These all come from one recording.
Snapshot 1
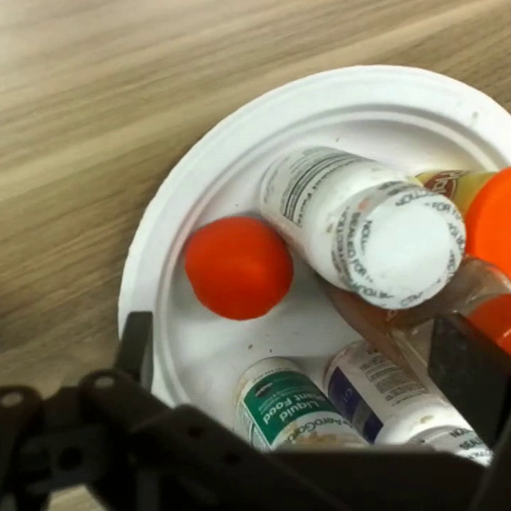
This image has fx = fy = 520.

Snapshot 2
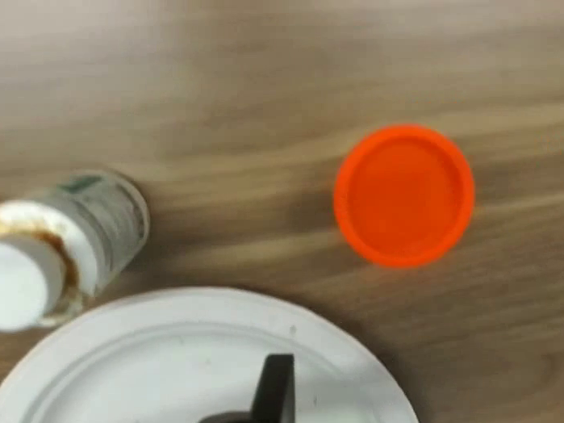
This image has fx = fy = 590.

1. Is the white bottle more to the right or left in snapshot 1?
right
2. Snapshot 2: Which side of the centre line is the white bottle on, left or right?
left
